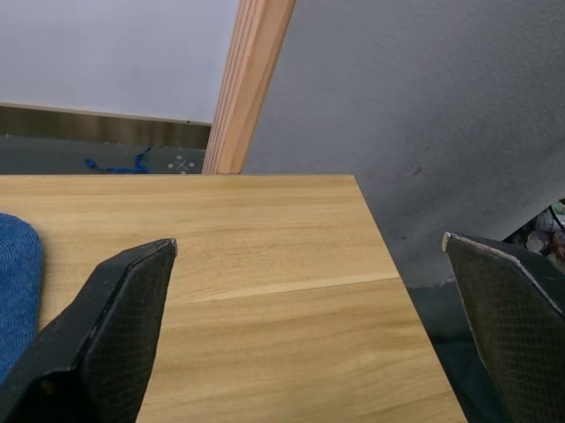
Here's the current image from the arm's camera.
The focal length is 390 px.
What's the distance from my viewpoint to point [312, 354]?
Point [312, 354] sits about 20.4 cm away.

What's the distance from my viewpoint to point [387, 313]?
Point [387, 313] sits about 23.3 cm away.

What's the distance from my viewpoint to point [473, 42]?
Point [473, 42] sits about 50.7 cm away.

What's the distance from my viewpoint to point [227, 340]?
Point [227, 340] sits about 19.7 cm away.

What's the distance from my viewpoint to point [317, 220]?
Point [317, 220] sits about 26.5 cm away.

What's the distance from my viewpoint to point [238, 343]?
Point [238, 343] sits about 19.7 cm away.

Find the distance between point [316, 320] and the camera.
Looks like 21.7 cm.

